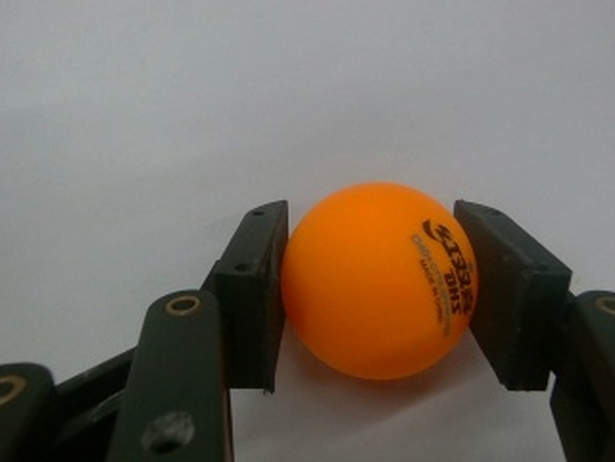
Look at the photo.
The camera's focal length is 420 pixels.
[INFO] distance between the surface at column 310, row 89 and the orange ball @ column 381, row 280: 10.0 cm
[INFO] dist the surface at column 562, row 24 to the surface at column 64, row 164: 18.6 cm
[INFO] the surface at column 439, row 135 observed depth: 13.2 cm
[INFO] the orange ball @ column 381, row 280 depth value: 6.3 cm
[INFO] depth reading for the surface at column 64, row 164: 13.5 cm
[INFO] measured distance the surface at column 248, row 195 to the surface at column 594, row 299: 9.0 cm
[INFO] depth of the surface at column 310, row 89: 14.5 cm
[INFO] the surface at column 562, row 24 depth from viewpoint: 15.6 cm
